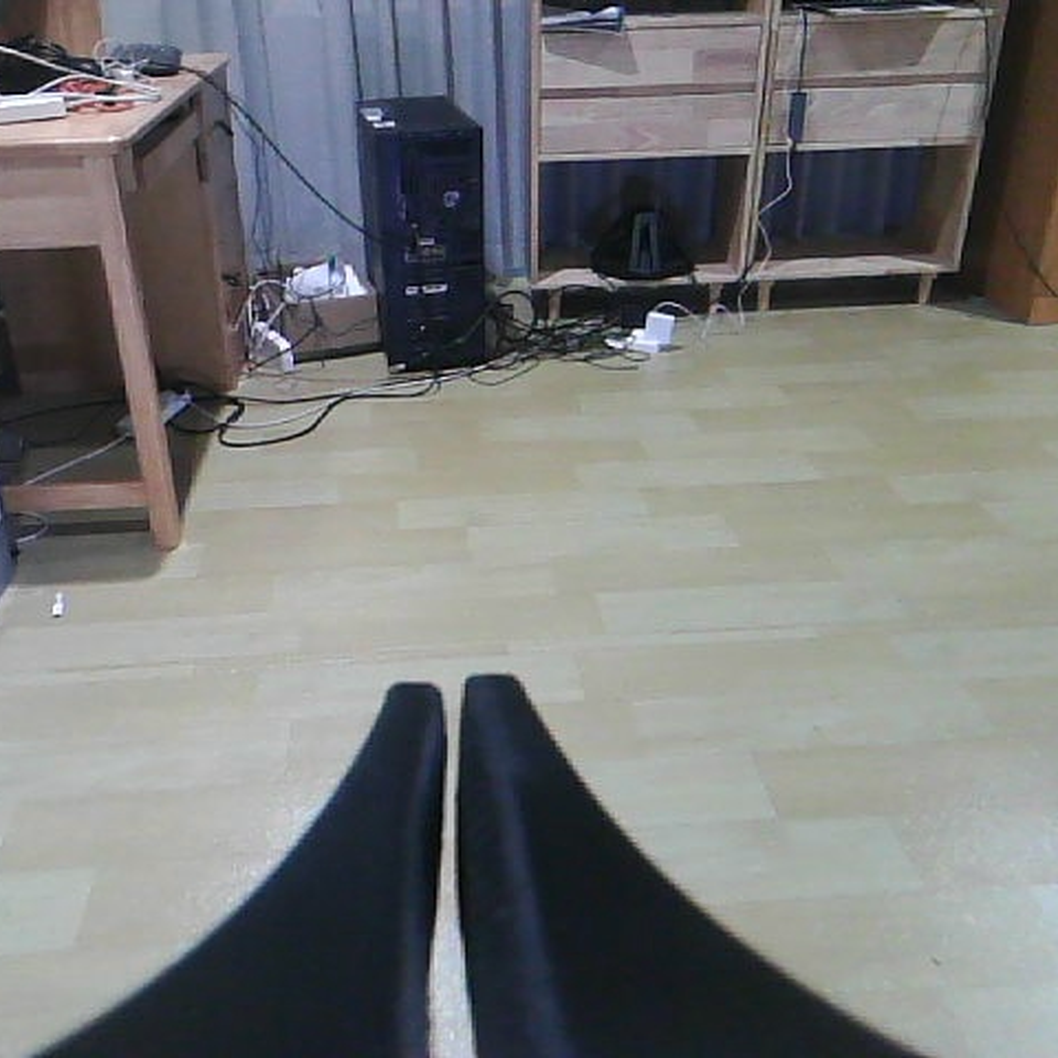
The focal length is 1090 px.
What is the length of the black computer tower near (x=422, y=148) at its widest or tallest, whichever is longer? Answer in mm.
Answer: 689 millimetres
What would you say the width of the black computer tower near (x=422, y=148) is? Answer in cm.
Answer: 27.2 centimetres
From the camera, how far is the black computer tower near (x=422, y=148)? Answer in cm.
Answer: 247.1 centimetres
